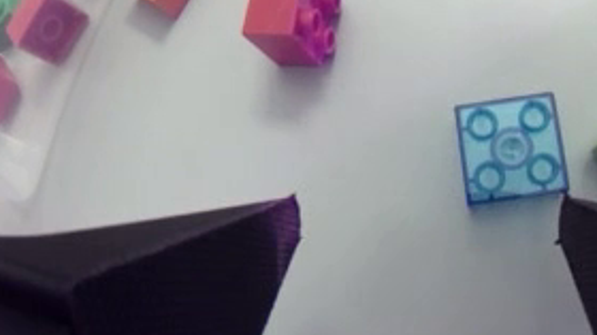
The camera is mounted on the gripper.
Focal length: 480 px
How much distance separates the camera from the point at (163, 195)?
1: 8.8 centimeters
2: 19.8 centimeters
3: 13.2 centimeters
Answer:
2
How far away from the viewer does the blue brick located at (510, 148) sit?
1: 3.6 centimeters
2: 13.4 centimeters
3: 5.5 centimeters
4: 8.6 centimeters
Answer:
2
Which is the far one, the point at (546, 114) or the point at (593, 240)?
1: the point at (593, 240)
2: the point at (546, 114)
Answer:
2
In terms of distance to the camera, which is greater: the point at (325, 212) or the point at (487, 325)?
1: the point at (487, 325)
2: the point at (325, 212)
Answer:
2
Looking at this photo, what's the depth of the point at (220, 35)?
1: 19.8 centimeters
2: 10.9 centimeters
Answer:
1
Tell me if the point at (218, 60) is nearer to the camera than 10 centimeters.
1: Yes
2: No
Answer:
2
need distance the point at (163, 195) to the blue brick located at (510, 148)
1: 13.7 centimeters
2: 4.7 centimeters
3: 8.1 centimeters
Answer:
1
